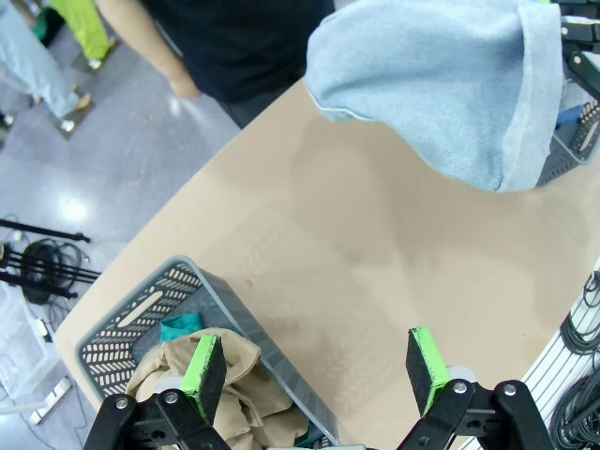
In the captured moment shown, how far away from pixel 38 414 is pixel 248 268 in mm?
1900

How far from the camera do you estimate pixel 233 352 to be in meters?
0.33

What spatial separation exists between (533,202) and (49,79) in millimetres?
2053

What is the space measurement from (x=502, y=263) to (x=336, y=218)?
26.1 centimetres

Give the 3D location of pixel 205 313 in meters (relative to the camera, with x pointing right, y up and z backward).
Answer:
(-0.137, -0.127, -0.472)

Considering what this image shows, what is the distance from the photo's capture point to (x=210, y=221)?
507mm

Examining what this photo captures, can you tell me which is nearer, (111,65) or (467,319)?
(467,319)

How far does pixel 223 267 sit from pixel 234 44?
384mm

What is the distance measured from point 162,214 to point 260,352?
12.14 inches

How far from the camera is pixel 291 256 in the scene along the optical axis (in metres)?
0.48

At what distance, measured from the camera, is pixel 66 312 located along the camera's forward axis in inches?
56.67

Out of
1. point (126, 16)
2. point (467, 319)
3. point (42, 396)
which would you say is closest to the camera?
point (467, 319)

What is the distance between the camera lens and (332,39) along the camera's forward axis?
0.606ft

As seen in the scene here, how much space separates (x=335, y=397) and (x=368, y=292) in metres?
0.16

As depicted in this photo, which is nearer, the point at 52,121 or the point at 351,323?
the point at 351,323

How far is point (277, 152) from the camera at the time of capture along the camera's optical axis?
0.52 metres

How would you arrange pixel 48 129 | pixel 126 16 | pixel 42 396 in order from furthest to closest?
pixel 48 129, pixel 42 396, pixel 126 16

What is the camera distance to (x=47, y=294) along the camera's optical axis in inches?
57.33

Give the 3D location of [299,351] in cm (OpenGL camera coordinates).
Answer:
(0.0, -17.4, -45.2)

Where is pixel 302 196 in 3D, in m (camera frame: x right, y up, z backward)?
(0.004, 0.044, -0.499)

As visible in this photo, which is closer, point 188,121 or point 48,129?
point 188,121

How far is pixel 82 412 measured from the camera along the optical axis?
132.1 centimetres

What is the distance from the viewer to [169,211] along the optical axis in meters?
0.52
